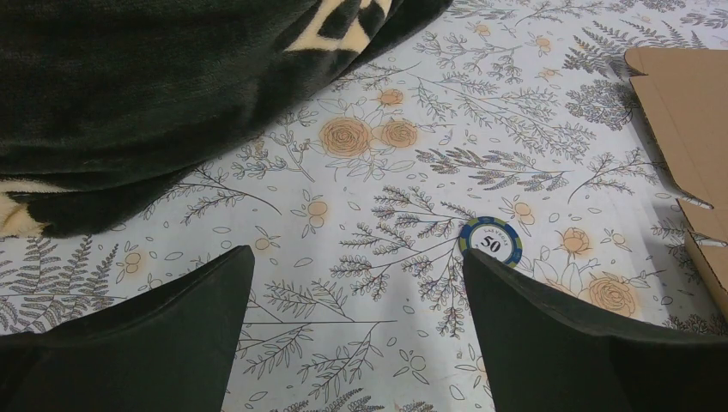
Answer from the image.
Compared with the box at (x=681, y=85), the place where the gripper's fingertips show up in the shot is lower.
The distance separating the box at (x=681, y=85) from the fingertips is 34 cm.
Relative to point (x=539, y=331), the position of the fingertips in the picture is higher.
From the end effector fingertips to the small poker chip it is 12 cm.
